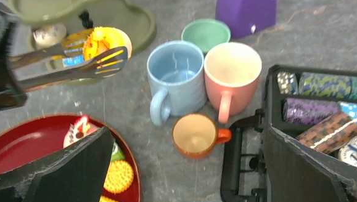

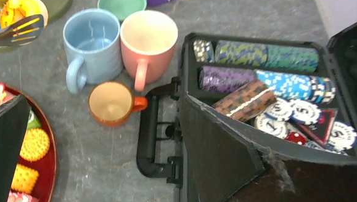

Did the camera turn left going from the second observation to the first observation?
yes
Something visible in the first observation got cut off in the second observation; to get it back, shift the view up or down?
up
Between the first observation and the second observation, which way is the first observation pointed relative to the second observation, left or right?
left
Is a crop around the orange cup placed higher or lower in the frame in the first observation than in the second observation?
lower
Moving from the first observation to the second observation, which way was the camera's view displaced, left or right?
right
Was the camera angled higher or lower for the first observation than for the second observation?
higher
